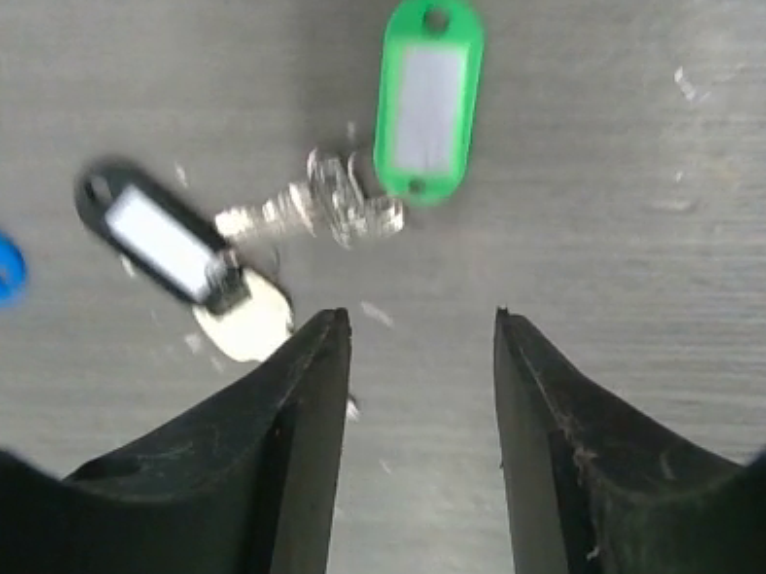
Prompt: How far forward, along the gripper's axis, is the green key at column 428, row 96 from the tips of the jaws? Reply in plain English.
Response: Projected onto the approach axis, the distance from the fingertips to the green key at column 428, row 96 comes to 5.5 cm.

